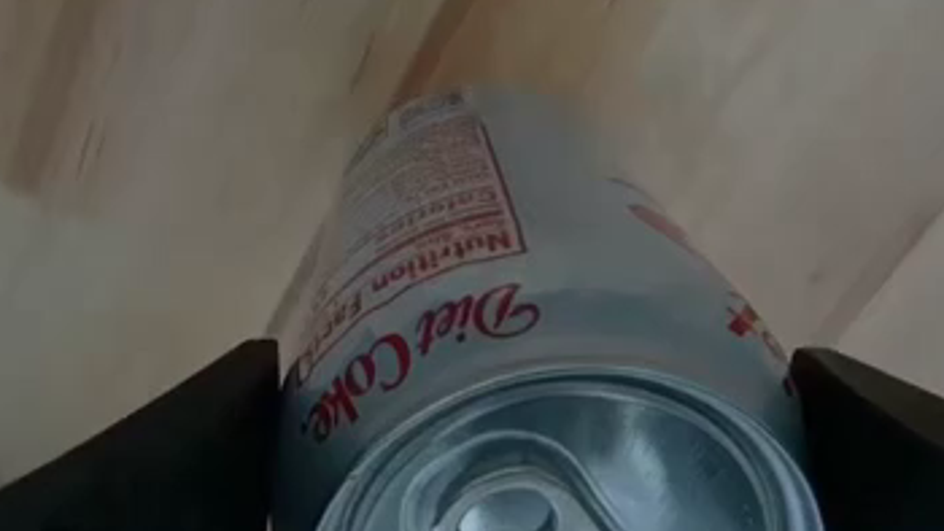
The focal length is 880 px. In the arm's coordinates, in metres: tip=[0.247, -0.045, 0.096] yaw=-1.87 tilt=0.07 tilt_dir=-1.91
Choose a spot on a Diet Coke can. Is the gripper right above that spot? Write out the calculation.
Diet Coke can: at (540, 478)
Where the gripper would land: (558, 395)
Offset right in the image ~ -0.005 m
Offset up in the image ~ 0.004 m
Image right, in the arm's axes = (cos(yaw), sin(yaw)) = (cos(-1.87), sin(-1.87)) = (-0.295, -0.956)
Image up, in the arm's axes = (-sin(yaw), cos(yaw)) = (0.956, -0.295)
Move = offset right * image right + offset up * image up = -0.005 * (-0.295, -0.956) + 0.004 * (0.956, -0.295) = (0.005, 0.004) m
Target = tip + move = (0.247, -0.045) + (0.005, 0.004) = (0.252, -0.041) m
Distance to move = sqrt(0.005**2 + 0.004**2) = 0.006 m
Lined up (within 0.02 m)? 0.006 < 0.02, so yes
